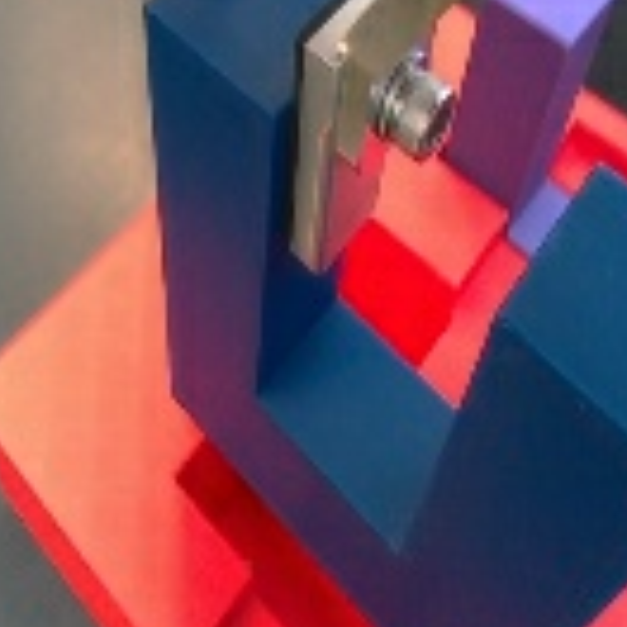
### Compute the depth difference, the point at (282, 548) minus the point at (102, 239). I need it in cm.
-6.2 cm

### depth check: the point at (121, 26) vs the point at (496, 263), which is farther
the point at (121, 26)

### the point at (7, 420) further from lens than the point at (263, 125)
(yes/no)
yes

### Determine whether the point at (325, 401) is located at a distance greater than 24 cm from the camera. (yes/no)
no

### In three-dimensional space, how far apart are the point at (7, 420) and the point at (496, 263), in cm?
17.2 cm

